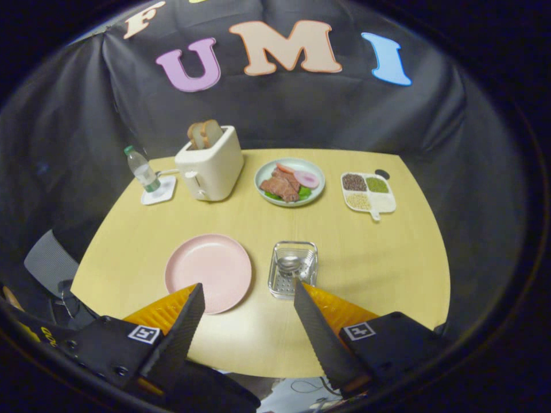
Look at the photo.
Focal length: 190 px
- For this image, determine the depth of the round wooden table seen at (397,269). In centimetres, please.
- 34.5 centimeters
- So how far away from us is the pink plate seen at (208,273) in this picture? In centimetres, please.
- 37.3 centimeters
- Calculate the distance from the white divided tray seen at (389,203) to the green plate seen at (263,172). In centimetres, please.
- 39.4 centimeters
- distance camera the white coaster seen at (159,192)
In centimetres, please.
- 56.2 centimeters
